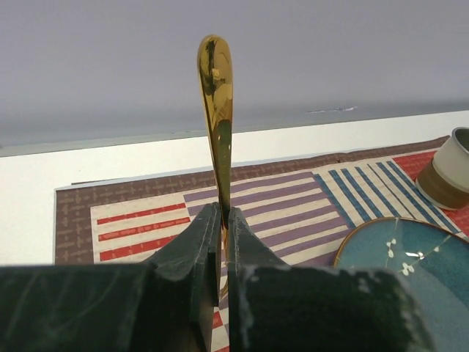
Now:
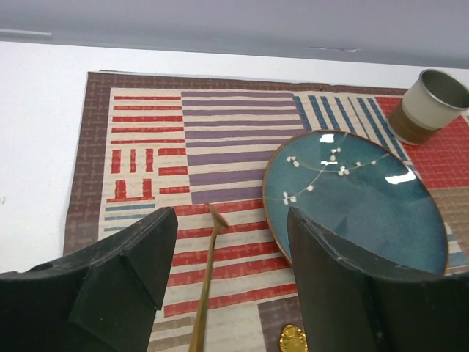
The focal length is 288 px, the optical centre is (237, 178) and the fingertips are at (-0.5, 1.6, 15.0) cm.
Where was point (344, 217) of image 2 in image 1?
[438, 341]
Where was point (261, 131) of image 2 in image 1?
[293, 231]
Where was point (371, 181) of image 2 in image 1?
[442, 275]
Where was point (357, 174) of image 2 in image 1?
[423, 268]
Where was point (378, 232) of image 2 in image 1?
out of view
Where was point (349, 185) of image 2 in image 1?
[420, 287]
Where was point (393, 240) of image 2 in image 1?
out of view
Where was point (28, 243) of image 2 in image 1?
out of view
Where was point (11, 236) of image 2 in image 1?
out of view
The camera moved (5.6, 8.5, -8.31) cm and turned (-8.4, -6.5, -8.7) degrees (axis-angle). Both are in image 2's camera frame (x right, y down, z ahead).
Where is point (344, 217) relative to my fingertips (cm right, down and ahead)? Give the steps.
Same point in image 1: (438, 341)
Lens distortion: small
With the camera's turn undone = (438, 341) rotated by (8.4, 6.5, 8.7) degrees = (447, 330)
Parallax in y = 330 - 217 = 113 px
Pixels from centre = 330 - 178 = 152 px
Depth = (focal length * move down - pixels from centre * move ahead) / parallax = (288 * 8.5 - 152 * (-8.31)) / 113 = (2448 - (-1263.12)) / 113 = 3711.12 / 113 = 32.8 cm
Right of the camera = (x - centre x) * depth / focal length = (344 - 237) * 32.8 / 288 = 12.2 cm
Down from the camera = (y - centre y) * depth / focal length = (217 - 178) * 32.8 / 288 = 4.4 cm
Offset = (right, down, depth) - fingertips = (12.2, 4.4, 32.8) - (-0.5, 1.6, 15.0) = (12.7, 2.8, 17.8) cm
Between the fingers? no
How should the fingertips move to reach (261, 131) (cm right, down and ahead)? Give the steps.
Same point in image 1: (293, 231)
Lens distortion: small
With the camera's turn undone = (293, 231) rotated by (8.4, 6.5, 8.7) degrees = (321, 200)
Parallax in y = 200 - 131 = 69 px
Pixels from centre = 200 - 178 = 22 px
Depth = (focal length * move down - pixels from centre * move ahead) / parallax = (288 * 8.5 - 22 * (-8.31)) / 69 = (2448 - (-182.82)) / 69 = 2630.82 / 69 = 38.1 cm
Right of the camera = (x - centre x) * depth / focal length = (261 - 237) * 38.1 / 288 = 3.2 cm
Down from the camera = (y - centre y) * depth / focal length = (131 - 178) * 38.1 / 288 = -6.2 cm
Offset = (right, down, depth) - fingertips = (3.2, -6.2, 38.1) - (-0.5, 1.6, 15.0) = (3.7, -7.8, 23.1) cm
Between the fingers? no
